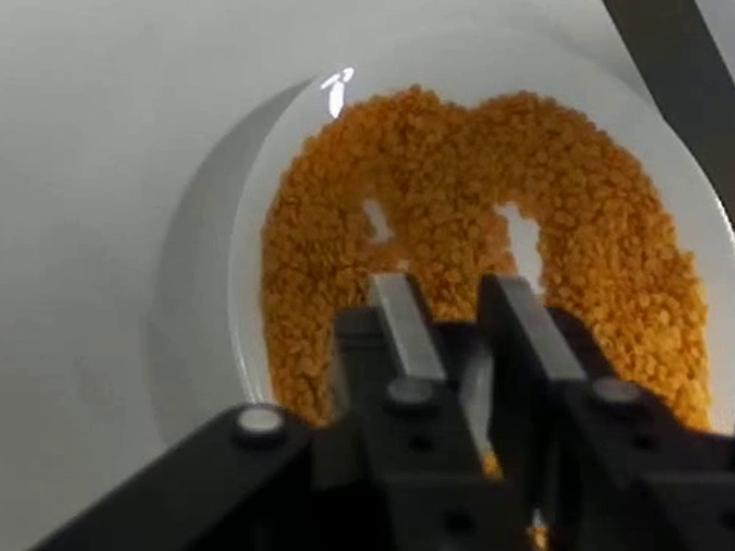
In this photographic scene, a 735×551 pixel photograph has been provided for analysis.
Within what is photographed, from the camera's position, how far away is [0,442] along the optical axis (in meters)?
0.298

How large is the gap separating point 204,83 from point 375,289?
19.5 centimetres

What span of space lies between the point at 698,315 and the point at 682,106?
0.454 metres

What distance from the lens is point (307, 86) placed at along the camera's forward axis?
333mm

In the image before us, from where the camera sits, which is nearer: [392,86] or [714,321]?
[392,86]

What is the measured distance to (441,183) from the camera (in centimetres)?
35.2

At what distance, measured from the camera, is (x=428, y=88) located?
0.357m

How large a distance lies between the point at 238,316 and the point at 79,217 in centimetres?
5.7

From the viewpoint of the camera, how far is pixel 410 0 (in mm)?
381

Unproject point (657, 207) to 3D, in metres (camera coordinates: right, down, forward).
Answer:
(0.098, -0.023, 0.388)

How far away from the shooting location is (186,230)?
328 millimetres

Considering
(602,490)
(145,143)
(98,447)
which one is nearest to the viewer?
(602,490)

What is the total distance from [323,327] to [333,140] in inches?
2.26

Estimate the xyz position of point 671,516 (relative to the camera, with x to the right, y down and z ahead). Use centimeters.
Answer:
(2.7, 2.2, 10.5)

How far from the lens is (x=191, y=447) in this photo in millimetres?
115

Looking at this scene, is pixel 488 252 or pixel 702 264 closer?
pixel 488 252

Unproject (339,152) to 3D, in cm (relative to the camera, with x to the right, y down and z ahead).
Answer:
(-0.9, -3.8, 33.7)

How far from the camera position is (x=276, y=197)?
324mm

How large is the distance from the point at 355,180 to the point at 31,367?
4.38 inches

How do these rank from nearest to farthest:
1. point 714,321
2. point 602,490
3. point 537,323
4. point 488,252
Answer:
point 602,490
point 537,323
point 488,252
point 714,321

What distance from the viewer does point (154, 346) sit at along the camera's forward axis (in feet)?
1.046

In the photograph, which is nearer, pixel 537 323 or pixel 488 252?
pixel 537 323

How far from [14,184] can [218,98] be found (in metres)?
0.070
